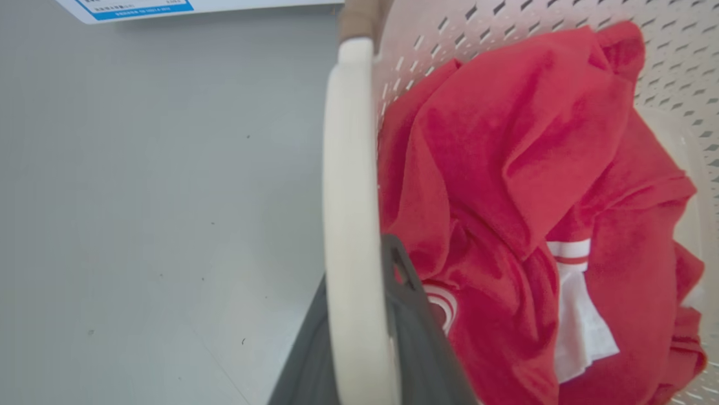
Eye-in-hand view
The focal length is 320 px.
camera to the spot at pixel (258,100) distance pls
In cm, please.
It's roughly 21.6 cm from the lens.

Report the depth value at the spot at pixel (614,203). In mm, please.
Maybe 135 mm.

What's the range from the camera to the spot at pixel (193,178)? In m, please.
Depth: 0.214 m.

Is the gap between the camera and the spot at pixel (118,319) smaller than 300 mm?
yes

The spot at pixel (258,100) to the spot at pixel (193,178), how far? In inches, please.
Roughly 2.7 in in a straight line.

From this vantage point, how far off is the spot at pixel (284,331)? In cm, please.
Depth: 21.0 cm.

